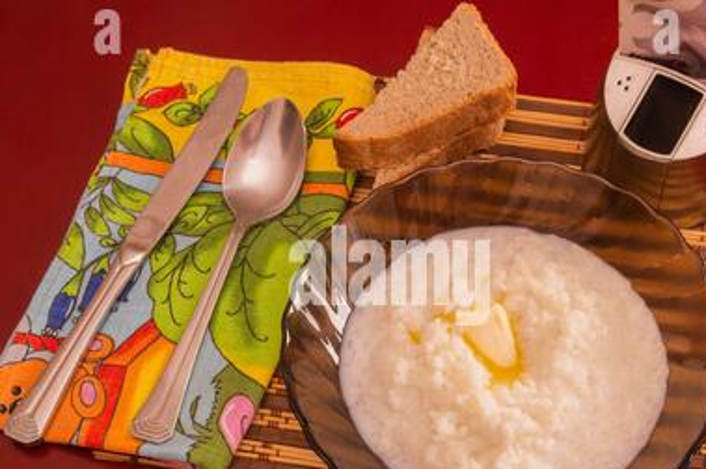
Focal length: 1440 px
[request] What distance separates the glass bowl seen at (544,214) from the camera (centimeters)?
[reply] ~70.9 cm
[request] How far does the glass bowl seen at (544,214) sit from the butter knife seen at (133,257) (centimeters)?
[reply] ~20.6 cm
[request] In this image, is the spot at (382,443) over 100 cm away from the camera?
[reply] No
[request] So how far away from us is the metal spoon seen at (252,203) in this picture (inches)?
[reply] ~28.8 in
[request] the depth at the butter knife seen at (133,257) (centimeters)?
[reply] ~71.8 cm
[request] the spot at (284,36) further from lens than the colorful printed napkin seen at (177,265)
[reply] Yes
